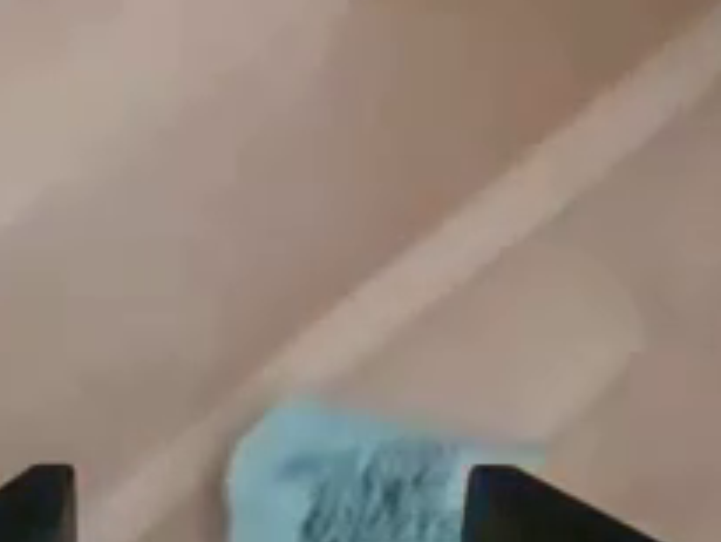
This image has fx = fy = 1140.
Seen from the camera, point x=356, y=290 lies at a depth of 8.5 inches.
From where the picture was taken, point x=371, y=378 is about 8.4 inches away.
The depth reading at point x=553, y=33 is 9.6 inches.
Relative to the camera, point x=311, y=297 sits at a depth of 8.3 inches.
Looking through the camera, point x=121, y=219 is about 7.8 inches away.
